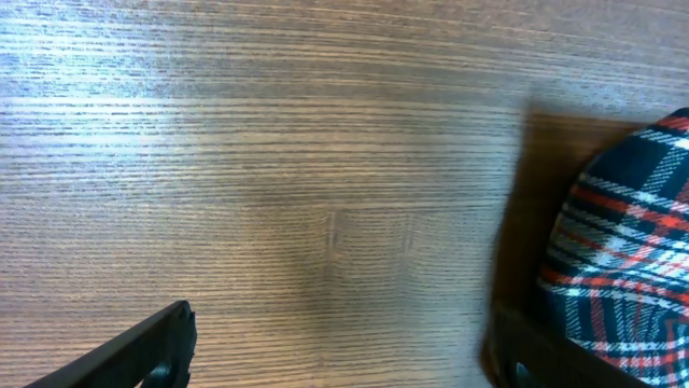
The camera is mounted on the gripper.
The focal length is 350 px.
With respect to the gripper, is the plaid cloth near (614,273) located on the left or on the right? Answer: right
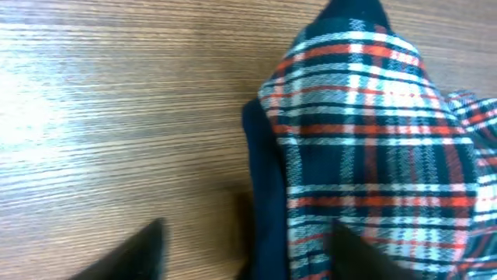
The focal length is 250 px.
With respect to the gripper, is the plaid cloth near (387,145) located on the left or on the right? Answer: right
